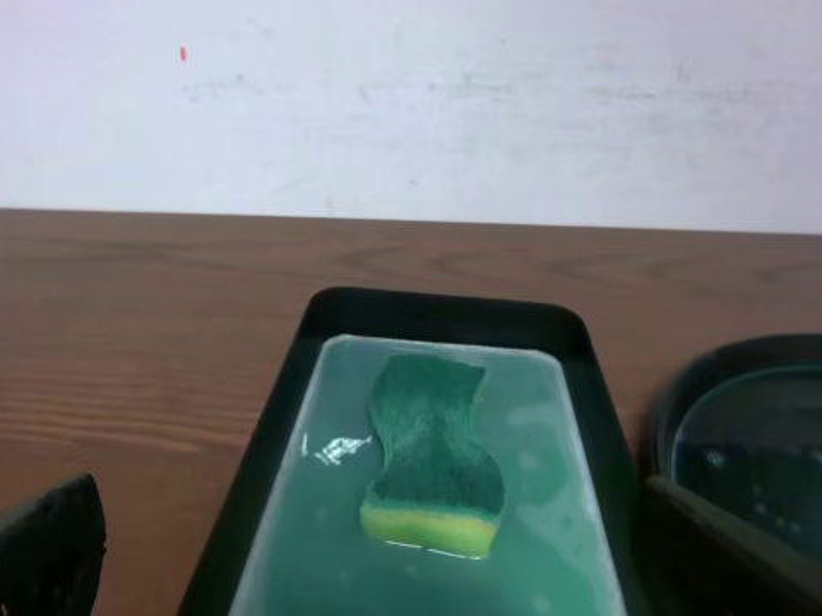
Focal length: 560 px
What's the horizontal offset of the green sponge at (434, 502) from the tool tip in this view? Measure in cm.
right: 3.1
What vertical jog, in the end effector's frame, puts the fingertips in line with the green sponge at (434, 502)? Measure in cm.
down: 12.2
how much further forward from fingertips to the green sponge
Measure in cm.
12.2
